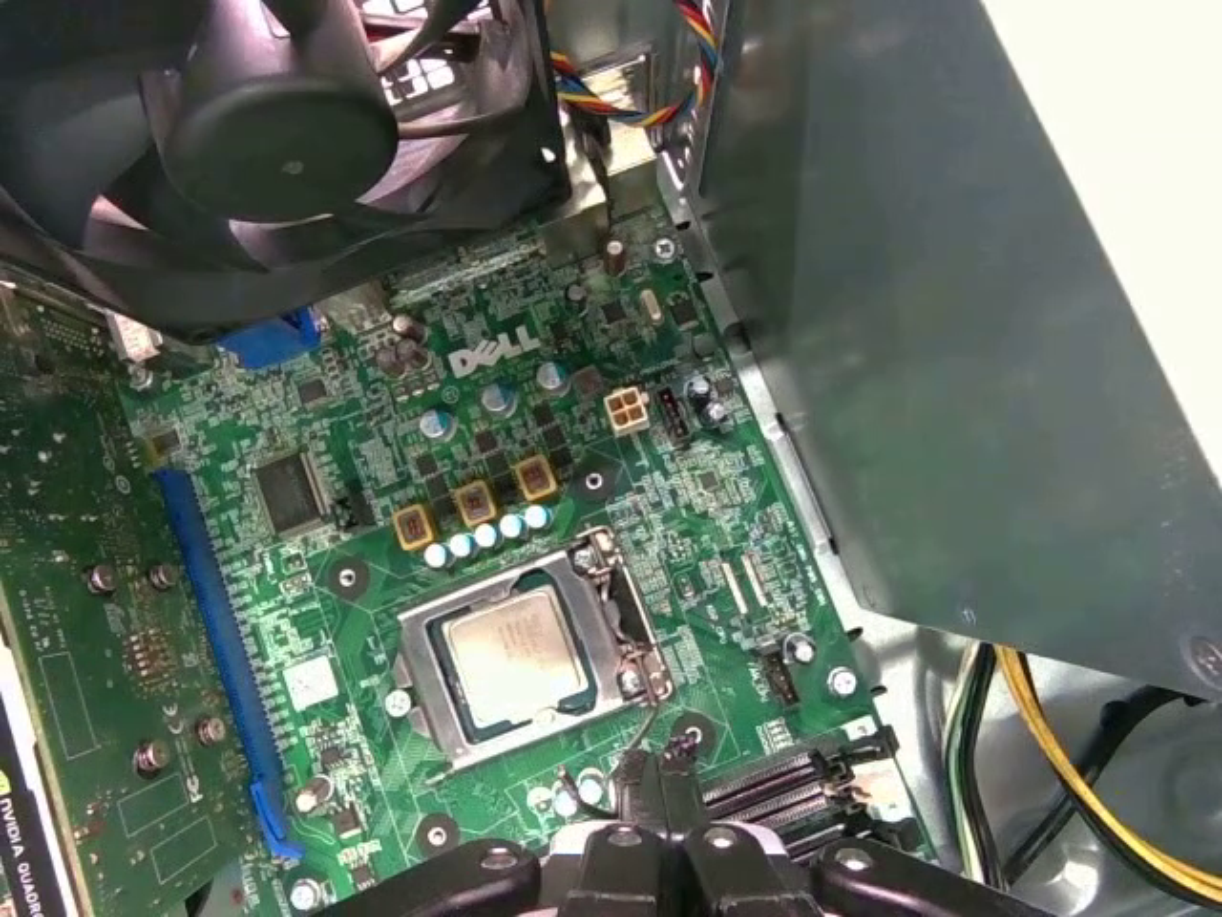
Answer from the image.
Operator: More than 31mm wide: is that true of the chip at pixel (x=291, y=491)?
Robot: No
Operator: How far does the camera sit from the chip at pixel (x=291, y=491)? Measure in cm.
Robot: Approx. 21.6cm
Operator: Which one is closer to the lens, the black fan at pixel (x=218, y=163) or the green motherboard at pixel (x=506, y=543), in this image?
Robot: The black fan
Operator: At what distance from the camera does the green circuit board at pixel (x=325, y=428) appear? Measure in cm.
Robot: Approx. 22.0cm
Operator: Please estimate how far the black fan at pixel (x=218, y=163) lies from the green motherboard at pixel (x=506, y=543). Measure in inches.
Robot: Approx. 4.8in
